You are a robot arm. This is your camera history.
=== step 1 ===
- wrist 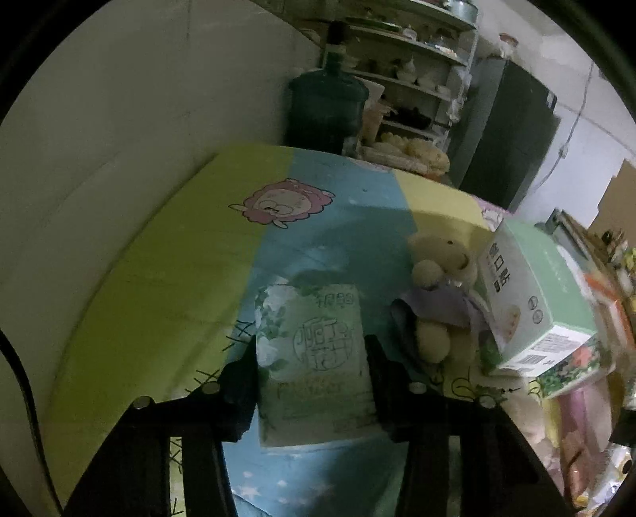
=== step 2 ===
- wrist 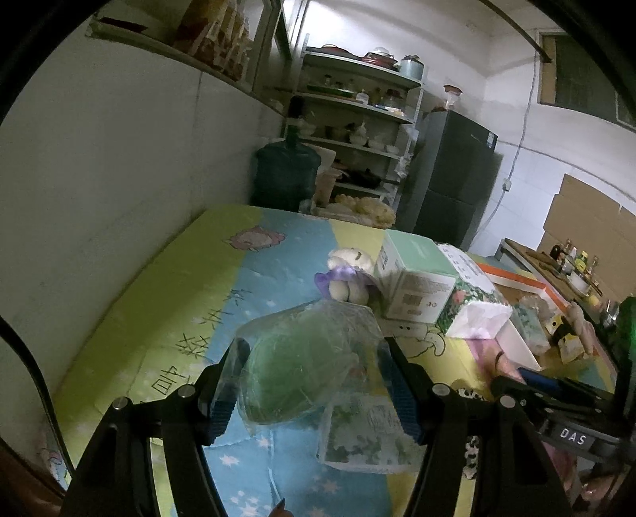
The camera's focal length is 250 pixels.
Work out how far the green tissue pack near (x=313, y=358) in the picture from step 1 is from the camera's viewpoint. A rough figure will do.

9 centimeters

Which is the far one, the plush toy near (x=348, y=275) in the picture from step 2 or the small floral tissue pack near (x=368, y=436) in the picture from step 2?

The plush toy

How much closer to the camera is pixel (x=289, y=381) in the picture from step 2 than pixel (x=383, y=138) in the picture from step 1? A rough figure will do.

115 centimeters

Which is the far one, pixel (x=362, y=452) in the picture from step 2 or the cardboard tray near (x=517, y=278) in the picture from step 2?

The cardboard tray near (x=517, y=278) in the picture from step 2

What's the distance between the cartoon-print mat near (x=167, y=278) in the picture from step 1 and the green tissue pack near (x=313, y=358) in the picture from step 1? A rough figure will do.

12 centimeters

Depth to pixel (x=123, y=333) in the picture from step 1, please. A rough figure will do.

11 centimeters

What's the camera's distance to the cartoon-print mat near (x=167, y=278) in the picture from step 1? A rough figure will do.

14 centimeters

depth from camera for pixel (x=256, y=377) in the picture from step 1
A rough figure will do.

9 centimeters

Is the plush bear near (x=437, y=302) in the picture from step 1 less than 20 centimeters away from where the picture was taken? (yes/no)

Yes

